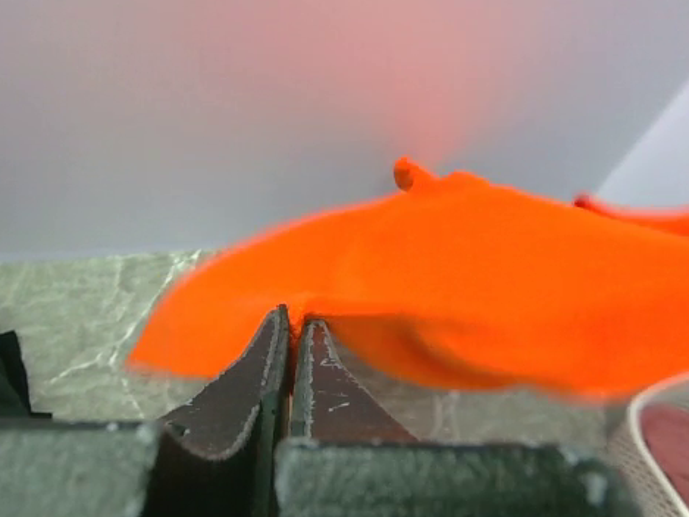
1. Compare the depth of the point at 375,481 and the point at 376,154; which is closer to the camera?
the point at 375,481
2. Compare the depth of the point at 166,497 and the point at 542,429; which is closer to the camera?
the point at 166,497
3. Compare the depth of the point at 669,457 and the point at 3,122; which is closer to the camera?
the point at 3,122
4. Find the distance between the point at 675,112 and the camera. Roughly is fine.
879 mm
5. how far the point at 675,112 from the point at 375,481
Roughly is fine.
1009 mm
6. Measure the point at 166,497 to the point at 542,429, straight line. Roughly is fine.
801 mm
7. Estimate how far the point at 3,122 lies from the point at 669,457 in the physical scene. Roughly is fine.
858 mm
